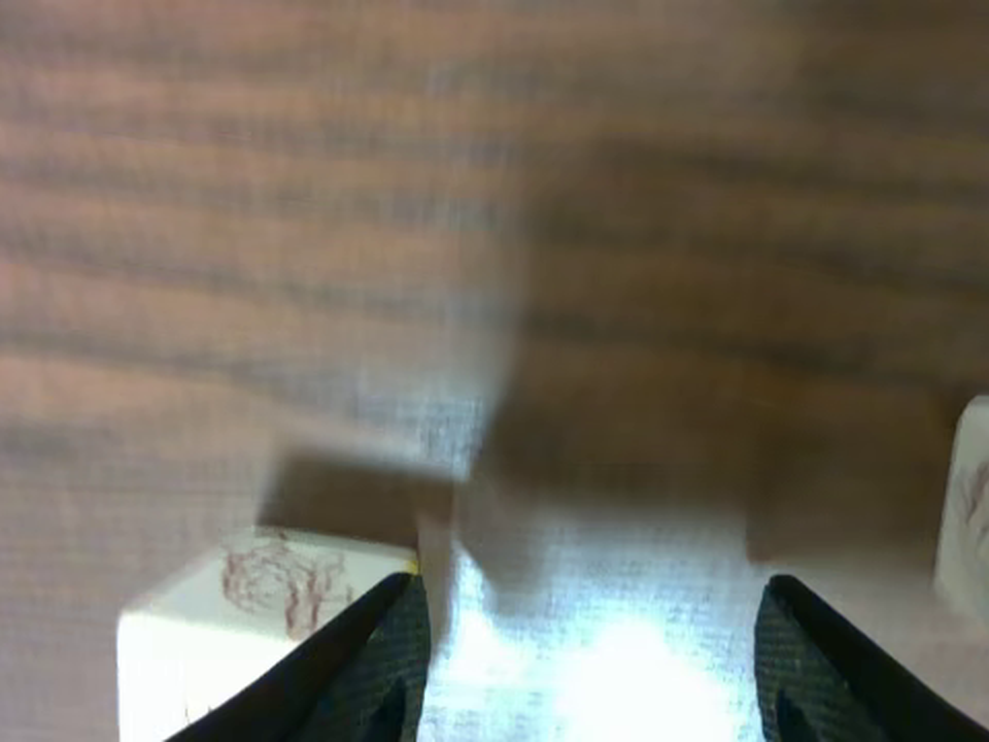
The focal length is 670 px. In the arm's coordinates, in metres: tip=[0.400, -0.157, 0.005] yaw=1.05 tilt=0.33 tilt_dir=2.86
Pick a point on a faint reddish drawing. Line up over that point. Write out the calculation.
Faint reddish drawing: at (289, 584)
Spot straight below the gripper: (586, 566)
Offset right in the picture ≈ -0.044 m
Offset up in the picture ≈ 0.001 m
Picture right, in the arm's axes = (cos(yaw), sin(yaw)) = (cos(1.05), sin(1.05)) = (0.498, 0.867)
Picture up, in the arm's axes = (-sin(yaw), cos(yaw)) = (-0.867, 0.498)
Move = offset right × picture right + offset up × picture up = -0.044 × (0.498, 0.867) + 0.001 × (-0.867, 0.498) = (-0.023, -0.038) m
Target = tip + move = (0.400, -0.157) + (-0.023, -0.038) = (0.377, -0.195) m
Length of the move = √((-0.023)² + (-0.038)²) = 0.044 m
Already lined up (within 0.02 m)? 0.044 ≥ 0.02, so no
